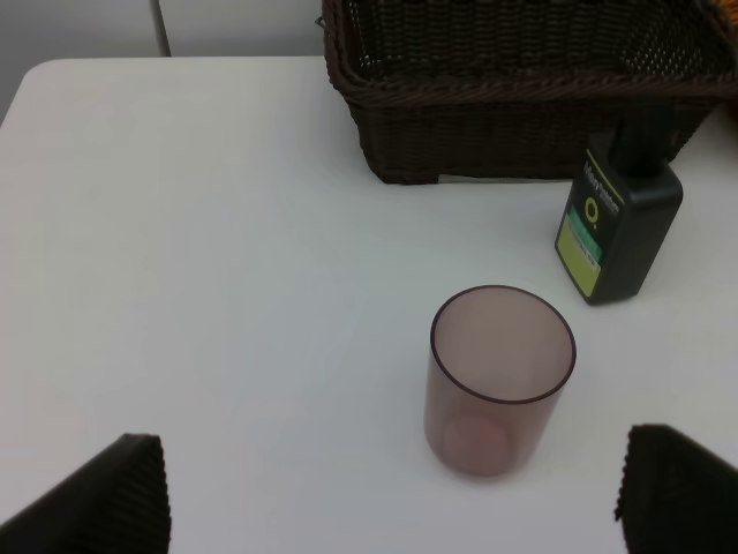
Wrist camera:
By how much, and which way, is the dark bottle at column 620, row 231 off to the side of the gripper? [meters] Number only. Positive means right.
0.140
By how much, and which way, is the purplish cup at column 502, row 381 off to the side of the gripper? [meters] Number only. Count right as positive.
0.070
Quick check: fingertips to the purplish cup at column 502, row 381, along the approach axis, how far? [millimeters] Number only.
240
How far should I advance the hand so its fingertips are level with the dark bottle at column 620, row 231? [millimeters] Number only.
281
